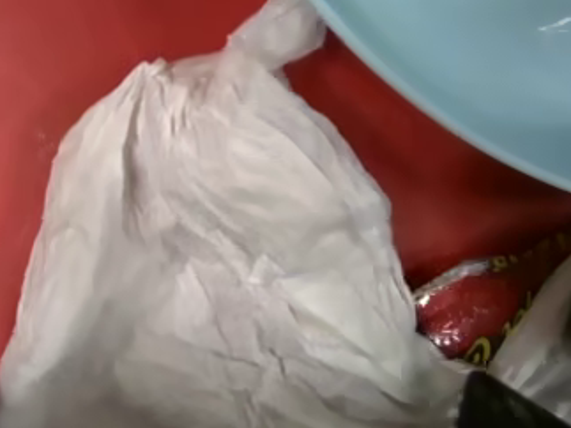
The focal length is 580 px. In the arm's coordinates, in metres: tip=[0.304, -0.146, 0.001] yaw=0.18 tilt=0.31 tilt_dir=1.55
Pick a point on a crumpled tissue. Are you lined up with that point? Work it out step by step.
Crumpled tissue: pixel (198, 324)
Spot straight below the gripper: (226, 402)
Error right in the picture ≈ -0.005 m
Error up in the picture ≈ 0.016 m
Picture right, in the arm's axes = (cos(yaw), sin(yaw)) = (cos(0.18), sin(0.18)) = (0.984, 0.179)
Picture up, in the arm's axes = (-sin(yaw), cos(yaw)) = (-0.179, 0.984)
Move = error right × picture right + error up × picture up = -0.005 × (0.984, 0.179) + 0.016 × (-0.179, 0.984) = (-0.008, 0.015) m
Target = tip + move = (0.304, -0.146) + (-0.008, 0.015) = (0.296, -0.131) m
Distance to move = √((-0.008)² + 0.015²) = 0.017 m
Lined up (within 0.02 m)? 0.017 < 0.02, so yes
